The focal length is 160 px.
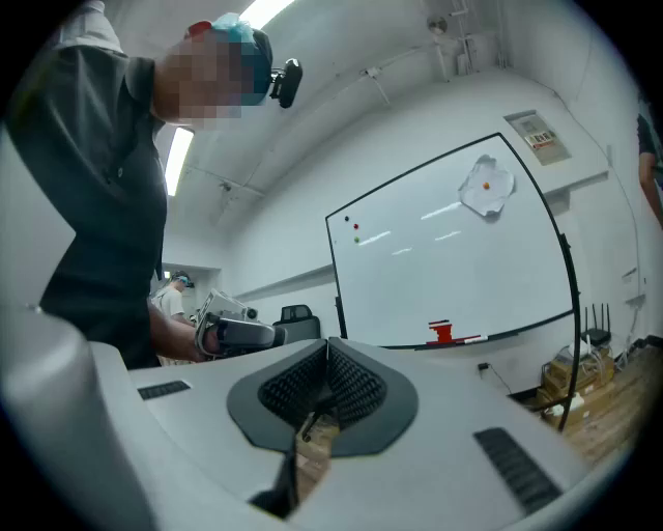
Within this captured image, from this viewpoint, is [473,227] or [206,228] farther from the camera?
[206,228]

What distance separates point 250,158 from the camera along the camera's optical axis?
1693 millimetres

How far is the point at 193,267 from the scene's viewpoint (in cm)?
257.0

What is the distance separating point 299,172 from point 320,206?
743 millimetres

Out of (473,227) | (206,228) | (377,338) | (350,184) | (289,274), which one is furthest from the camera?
(206,228)

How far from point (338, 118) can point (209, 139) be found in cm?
151.2

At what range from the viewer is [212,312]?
0.651 ft

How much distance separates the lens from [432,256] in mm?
666

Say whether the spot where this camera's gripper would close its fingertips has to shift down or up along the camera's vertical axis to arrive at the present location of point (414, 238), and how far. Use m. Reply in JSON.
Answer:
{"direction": "up", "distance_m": 0.181}

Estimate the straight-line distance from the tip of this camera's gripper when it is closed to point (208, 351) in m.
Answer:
0.201

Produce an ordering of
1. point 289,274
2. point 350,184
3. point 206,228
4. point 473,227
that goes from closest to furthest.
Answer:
point 473,227
point 350,184
point 289,274
point 206,228

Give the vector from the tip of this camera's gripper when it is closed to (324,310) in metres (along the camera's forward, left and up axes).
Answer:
(1.540, 0.076, -0.450)

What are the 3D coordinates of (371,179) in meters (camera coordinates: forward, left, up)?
(1.362, -0.367, 0.793)

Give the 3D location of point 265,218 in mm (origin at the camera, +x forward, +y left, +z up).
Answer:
(2330, 1057, 721)

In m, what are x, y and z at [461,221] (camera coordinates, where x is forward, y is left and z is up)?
(0.586, -0.587, 0.193)

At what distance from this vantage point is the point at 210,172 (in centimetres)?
167.9

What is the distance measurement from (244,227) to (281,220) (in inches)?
46.59

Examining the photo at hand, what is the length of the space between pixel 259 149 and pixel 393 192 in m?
1.818

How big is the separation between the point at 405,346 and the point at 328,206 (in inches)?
56.79

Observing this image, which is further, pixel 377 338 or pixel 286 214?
pixel 286 214

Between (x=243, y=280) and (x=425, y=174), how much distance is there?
2922 millimetres

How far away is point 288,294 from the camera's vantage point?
2002mm

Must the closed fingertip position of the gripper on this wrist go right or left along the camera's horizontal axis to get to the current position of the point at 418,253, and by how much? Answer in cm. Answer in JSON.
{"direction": "right", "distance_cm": 42.4}

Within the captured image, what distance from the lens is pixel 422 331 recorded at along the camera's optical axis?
659 mm

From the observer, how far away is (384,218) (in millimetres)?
831

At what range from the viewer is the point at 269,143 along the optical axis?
1.576 metres

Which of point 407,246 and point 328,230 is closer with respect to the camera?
point 407,246
